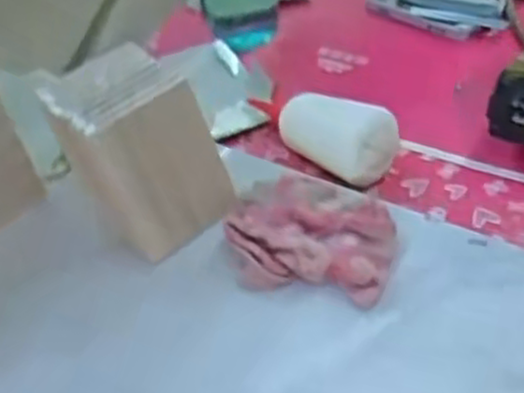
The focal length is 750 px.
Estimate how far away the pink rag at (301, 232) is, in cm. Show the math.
Edge pixels: (227, 240), (398, 240)
Physical size ≈ 12.7 cm
Size in the image = 398 - 227 = 171 px
Distance from the camera = focal length * physical size / size in the image = 750 * 12.7 / 171 = 55.7 cm
